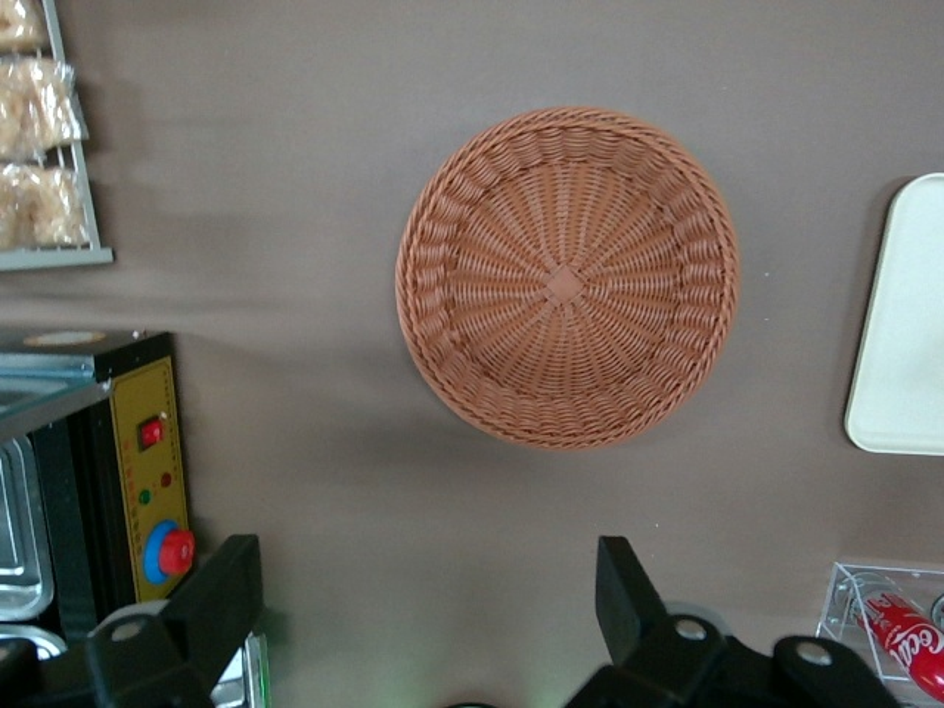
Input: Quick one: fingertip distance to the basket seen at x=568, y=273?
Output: 409 mm.
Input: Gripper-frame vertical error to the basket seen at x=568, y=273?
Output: Up by 71 mm.
